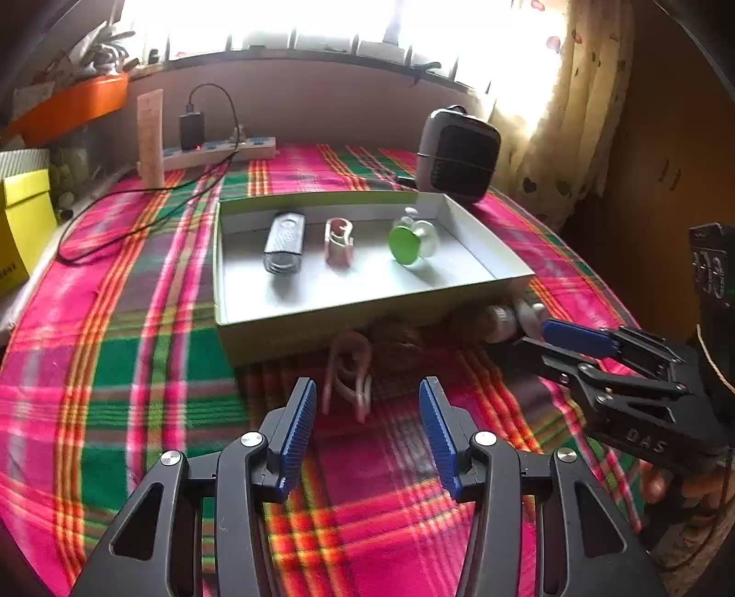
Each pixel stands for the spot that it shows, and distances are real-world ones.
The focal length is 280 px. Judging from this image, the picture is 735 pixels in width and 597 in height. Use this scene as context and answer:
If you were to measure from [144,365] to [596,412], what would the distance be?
232mm

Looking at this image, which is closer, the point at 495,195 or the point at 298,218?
the point at 298,218

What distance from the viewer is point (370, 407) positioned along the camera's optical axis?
0.478 feet

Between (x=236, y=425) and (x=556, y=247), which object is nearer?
(x=236, y=425)

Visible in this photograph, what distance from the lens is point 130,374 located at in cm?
12.3

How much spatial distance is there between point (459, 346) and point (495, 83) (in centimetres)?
82.2

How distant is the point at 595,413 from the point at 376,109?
682 millimetres

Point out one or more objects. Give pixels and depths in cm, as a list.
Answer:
- green spool (403,245): 22.9 cm
- pink clip (340,239): 22.7 cm
- brown walnut-like ball (397,340): 15.0 cm
- black bike light (283,245): 19.0 cm

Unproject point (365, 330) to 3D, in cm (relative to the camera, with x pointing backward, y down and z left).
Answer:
(-16.6, 1.1, 0.1)

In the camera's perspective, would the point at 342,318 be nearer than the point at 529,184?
Yes

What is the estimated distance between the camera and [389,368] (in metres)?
0.154

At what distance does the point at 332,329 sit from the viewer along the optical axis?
15.6 cm

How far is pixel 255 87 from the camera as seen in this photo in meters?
0.409

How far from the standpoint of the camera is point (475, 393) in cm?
16.2

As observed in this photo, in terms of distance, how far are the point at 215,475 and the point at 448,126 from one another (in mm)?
400

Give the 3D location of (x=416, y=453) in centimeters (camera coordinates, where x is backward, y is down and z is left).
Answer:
(-13.1, 7.2, -2.5)

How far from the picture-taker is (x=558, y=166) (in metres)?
0.636

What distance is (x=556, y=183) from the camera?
2.224 feet
